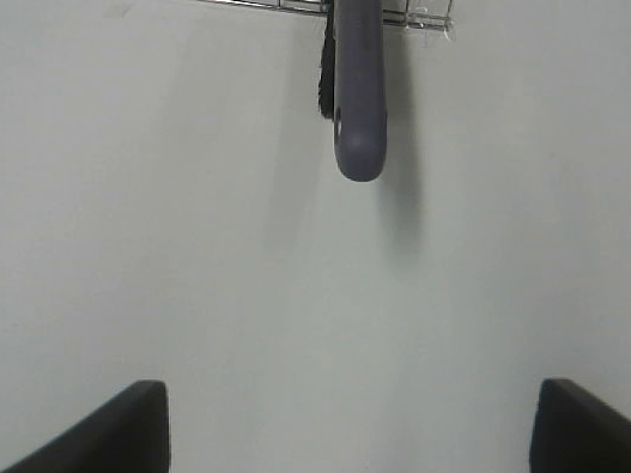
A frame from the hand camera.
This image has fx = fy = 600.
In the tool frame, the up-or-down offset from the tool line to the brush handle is 5.5 centimeters up.
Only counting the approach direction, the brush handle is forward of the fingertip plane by 24.0 centimeters.
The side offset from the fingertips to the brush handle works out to 1.0 centimeters to the right.
